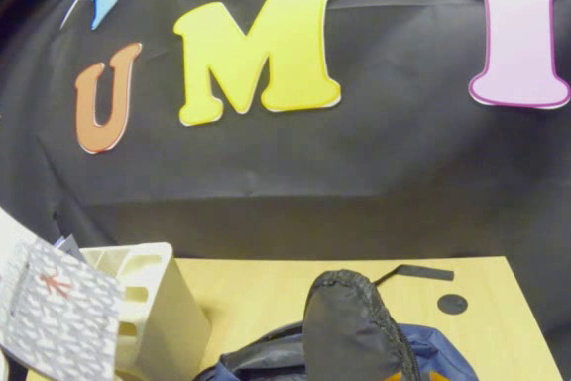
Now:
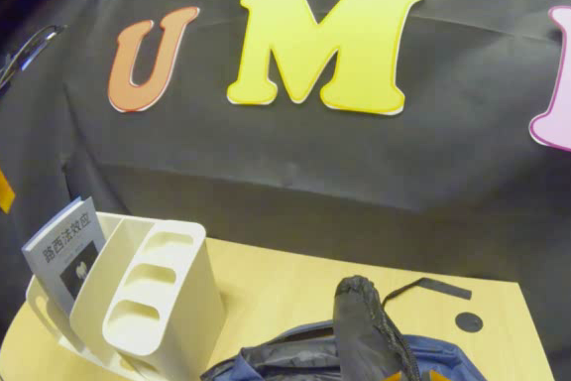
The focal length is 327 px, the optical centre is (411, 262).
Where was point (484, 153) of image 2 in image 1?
[430, 126]
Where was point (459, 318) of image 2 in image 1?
[442, 301]
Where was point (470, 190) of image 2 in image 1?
[426, 166]
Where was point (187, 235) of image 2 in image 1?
[157, 255]
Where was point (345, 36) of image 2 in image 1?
[272, 41]
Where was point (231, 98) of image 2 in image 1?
[184, 121]
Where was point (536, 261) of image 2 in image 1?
[517, 230]
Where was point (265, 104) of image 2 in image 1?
[214, 121]
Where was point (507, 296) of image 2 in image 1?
[492, 271]
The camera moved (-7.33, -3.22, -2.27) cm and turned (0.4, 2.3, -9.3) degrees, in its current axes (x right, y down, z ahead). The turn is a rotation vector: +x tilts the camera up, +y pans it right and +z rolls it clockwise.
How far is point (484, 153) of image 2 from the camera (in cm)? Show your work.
In image 1: (430, 126)
Lens distortion: too large to triangulate
Depth by eye: about 52.8 cm
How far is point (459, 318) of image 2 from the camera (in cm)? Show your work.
In image 1: (442, 301)
Lens distortion: too large to triangulate
Depth by eye: about 61.9 cm
